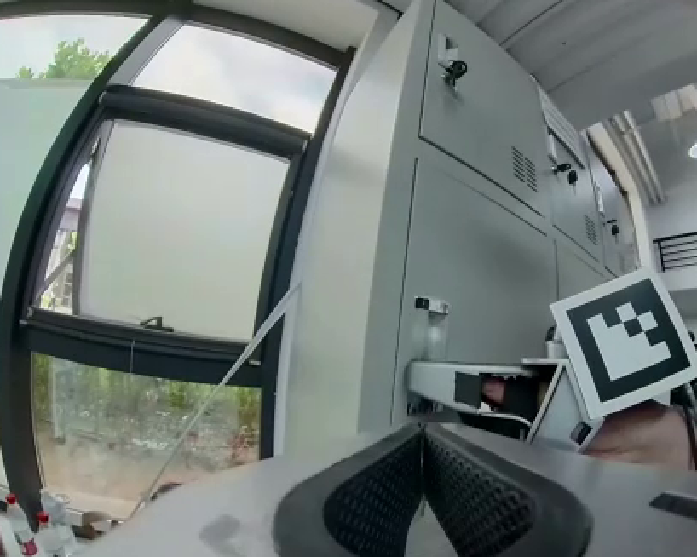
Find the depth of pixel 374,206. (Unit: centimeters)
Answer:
Pixel 374,206 sits about 24.3 cm away.
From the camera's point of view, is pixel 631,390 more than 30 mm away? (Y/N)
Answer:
Y.
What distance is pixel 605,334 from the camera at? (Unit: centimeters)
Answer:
Looks like 8.4 cm.
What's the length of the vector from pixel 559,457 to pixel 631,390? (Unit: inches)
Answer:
~2.4 in
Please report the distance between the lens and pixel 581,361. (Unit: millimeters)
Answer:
About 87 mm.
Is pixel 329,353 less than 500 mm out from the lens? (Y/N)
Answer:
Y.
